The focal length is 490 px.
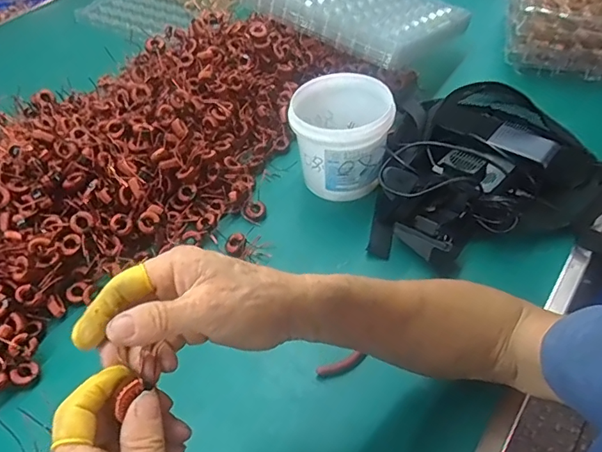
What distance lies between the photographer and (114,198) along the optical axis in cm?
59.3

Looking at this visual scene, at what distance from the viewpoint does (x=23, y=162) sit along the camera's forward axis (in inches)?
22.42

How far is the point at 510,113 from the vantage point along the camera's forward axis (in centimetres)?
69.5

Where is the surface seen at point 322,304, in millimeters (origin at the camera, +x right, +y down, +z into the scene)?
(15, 54, 334)

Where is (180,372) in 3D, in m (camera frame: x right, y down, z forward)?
(-0.115, 0.140, 0.459)

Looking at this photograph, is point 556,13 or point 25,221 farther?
point 556,13

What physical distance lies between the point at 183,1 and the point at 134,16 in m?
0.110

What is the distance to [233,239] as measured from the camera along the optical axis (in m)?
0.587

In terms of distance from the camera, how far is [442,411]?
447 millimetres

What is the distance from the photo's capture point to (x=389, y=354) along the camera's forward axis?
39.1 centimetres

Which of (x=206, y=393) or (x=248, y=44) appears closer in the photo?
(x=206, y=393)

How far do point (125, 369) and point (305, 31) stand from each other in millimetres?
590

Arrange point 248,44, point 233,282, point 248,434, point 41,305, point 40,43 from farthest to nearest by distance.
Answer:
1. point 40,43
2. point 248,44
3. point 41,305
4. point 248,434
5. point 233,282

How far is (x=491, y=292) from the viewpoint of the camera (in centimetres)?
42.1

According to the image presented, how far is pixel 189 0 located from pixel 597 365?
3.369 ft

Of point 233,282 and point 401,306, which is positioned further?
point 401,306

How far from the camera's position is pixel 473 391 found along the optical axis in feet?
1.448

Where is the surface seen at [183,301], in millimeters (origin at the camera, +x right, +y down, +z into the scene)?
(-71, 45, 290)

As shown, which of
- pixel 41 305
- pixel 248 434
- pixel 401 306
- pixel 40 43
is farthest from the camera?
pixel 40 43

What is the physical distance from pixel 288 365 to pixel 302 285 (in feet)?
0.638

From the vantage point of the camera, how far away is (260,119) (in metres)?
0.714

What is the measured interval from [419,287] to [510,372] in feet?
0.354

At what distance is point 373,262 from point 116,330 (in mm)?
353
